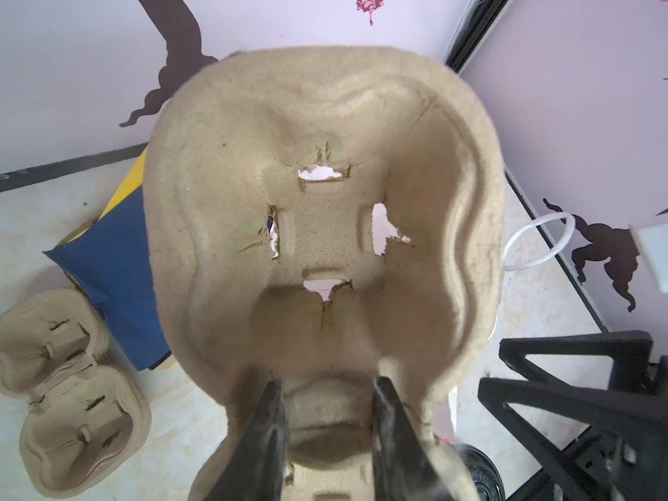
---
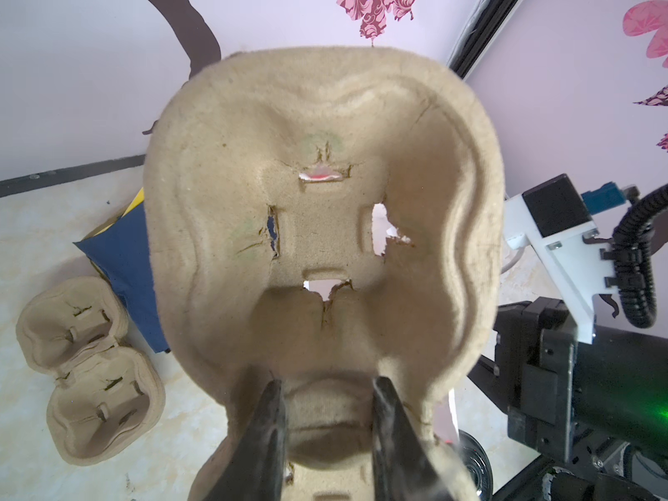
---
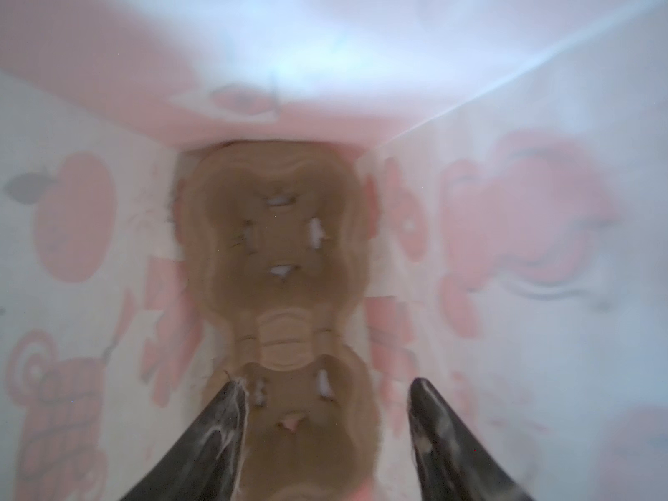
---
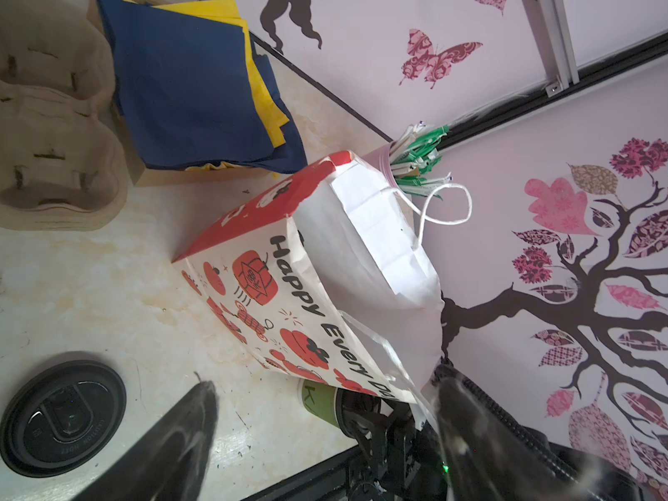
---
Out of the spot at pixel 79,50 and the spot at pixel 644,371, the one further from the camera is the spot at pixel 644,371.
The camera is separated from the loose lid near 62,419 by 25.2 cm.
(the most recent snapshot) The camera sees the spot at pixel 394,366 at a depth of 21.3 cm.
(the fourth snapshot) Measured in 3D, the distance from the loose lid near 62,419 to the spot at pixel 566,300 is 87.9 cm.
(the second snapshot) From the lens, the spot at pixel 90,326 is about 38.5 cm away.
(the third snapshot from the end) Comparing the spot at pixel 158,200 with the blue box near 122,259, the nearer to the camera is the spot at pixel 158,200.
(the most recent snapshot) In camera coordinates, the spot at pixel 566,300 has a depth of 66.4 cm.
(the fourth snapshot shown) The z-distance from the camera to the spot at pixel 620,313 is 60.2 cm.
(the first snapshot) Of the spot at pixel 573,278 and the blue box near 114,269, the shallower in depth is the blue box near 114,269.
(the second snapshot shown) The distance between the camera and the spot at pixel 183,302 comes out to 8.8 cm.
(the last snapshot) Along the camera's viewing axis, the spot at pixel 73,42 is 27.9 cm out.
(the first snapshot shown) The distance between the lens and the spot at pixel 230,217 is 10.1 cm.
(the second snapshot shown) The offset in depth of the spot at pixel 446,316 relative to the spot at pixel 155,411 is -24.0 cm.
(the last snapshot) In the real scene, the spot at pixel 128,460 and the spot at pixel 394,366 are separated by 18.0 cm, point to point.
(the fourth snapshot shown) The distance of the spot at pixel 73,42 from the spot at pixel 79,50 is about 0.8 cm.
